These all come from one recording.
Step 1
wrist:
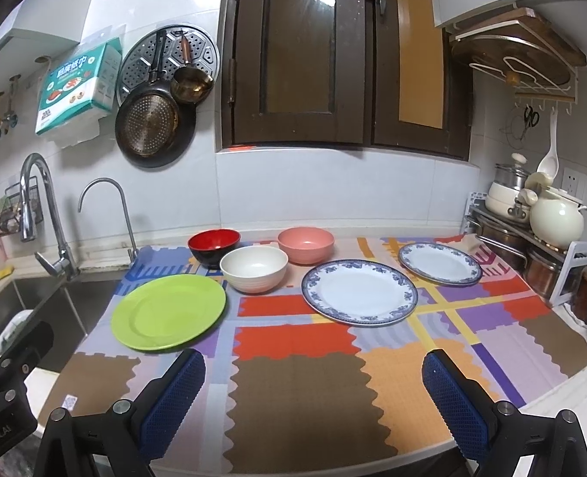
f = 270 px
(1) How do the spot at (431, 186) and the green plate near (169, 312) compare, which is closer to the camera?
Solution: The green plate near (169, 312)
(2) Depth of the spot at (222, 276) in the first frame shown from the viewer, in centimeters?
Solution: 52.6 cm
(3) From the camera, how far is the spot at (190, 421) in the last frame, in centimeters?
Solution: 22.6 cm
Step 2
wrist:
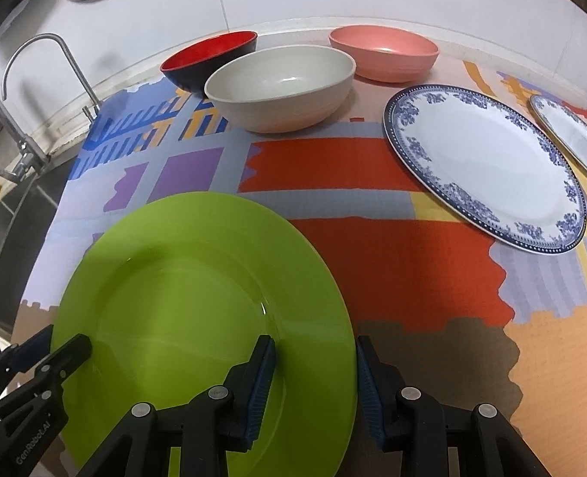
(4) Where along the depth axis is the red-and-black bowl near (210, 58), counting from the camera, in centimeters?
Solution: 21.1 cm
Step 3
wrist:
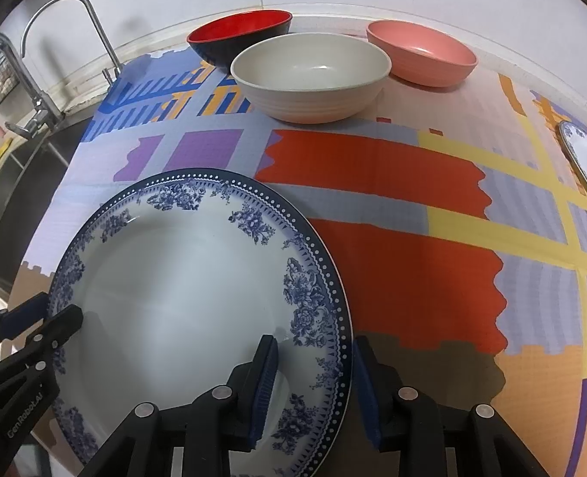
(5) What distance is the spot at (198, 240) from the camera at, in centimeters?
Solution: 15.1 cm
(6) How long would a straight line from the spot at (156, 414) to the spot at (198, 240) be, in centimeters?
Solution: 10.7 cm
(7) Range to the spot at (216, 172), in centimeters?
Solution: 15.3 cm
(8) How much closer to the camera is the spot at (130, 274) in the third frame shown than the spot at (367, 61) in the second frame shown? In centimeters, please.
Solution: 6.7 cm
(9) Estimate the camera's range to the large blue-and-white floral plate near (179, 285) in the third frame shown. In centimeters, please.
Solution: 14.3 cm
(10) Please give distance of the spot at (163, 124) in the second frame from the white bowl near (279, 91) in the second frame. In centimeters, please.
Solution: 14.3 cm
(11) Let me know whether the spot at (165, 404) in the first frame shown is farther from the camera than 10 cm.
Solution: No
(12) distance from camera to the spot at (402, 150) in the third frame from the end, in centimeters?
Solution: 67.8 cm
